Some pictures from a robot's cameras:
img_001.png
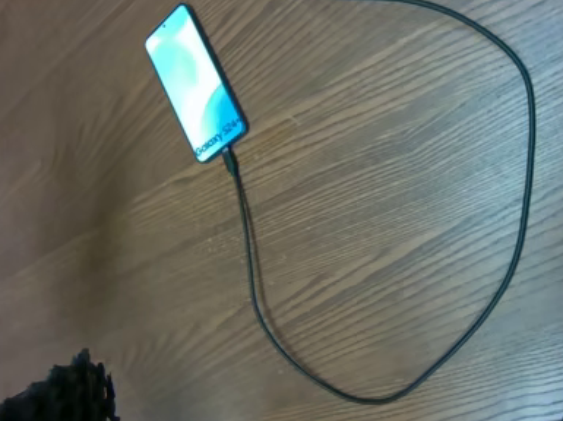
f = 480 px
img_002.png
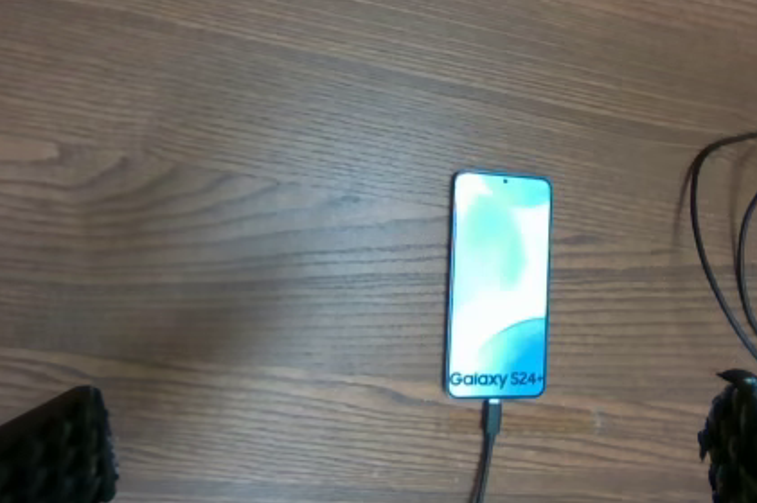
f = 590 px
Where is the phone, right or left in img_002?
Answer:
Right.
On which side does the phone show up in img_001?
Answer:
Left.
